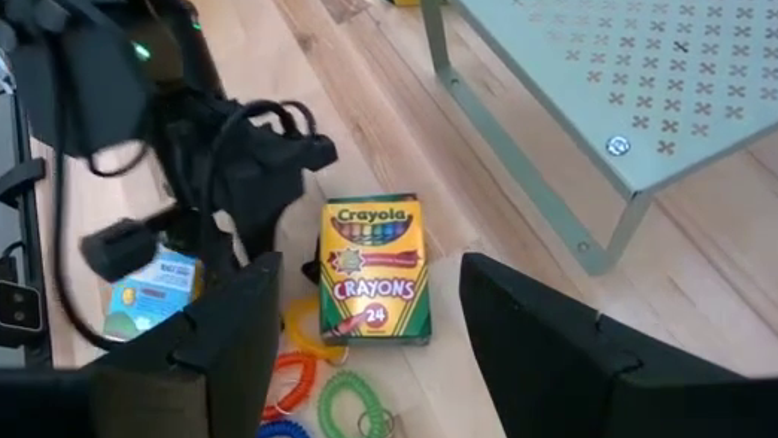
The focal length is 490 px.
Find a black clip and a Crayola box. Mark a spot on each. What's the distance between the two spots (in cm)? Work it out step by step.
Black clip: at (17, 181), depth: about 51.2 cm
Crayola box: at (374, 276), depth: about 32.7 cm
Gap across the image: about 36.8 cm
Depth gap = 51.2 - 32.7 = 18.5 cm
Straight-line distance = sqrt(gap across the image^2 + depth gap^2) = sqrt(36.8^2 + 18.5^2) = 41.2 cm
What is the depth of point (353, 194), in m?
0.401
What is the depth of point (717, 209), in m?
0.317
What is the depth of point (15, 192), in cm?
51.6
